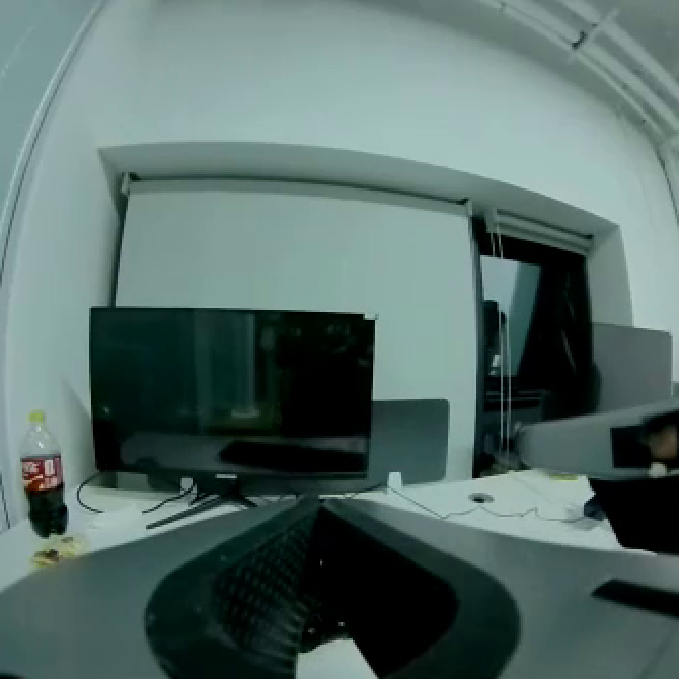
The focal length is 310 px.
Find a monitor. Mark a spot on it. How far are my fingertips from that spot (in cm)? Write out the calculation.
Where the fingertips would meet: pixel (338, 481), depth: about 11.0 cm
Monitor: pixel (234, 394), depth: about 62.4 cm
Ahead = object depth - fingertip depth = 62.4 - 11.0 = 51.4 cm
Right of the fingertips: about -18.2 cm
Down from the fingertips: about 5.8 cm
Straight-line distance = sqrt(ahead^2 + right^2 + down^2) = sqrt(51.4^2 + (-18.2)^2 + 5.8^2) = 54.8 cm
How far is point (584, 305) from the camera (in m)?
1.32
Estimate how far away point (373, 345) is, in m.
0.65
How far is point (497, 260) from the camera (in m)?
1.26
